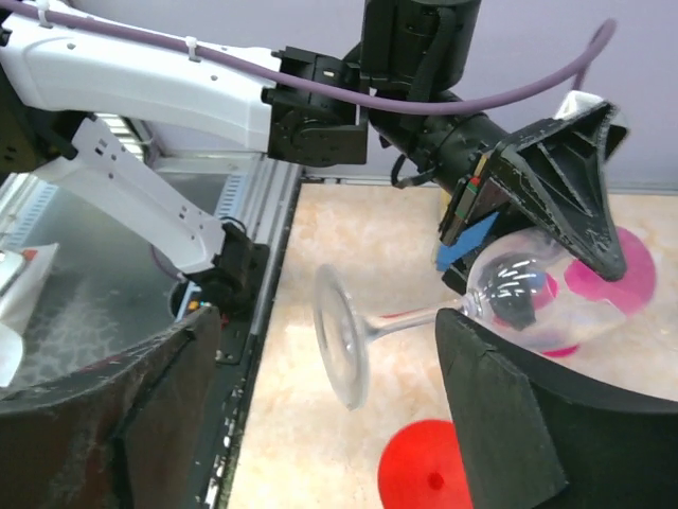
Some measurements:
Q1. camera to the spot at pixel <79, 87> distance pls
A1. 11.4 inches

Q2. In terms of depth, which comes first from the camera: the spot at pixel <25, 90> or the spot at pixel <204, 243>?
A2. the spot at pixel <25, 90>

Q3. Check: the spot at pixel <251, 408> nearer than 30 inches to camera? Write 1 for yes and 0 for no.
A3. 1

